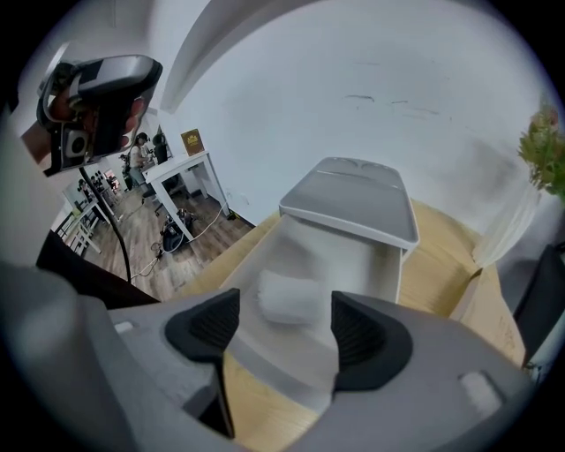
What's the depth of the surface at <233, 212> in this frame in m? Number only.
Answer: 1.406
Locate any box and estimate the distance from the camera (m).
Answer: <388, 266>, 0.151 metres
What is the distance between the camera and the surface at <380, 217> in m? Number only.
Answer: 0.152
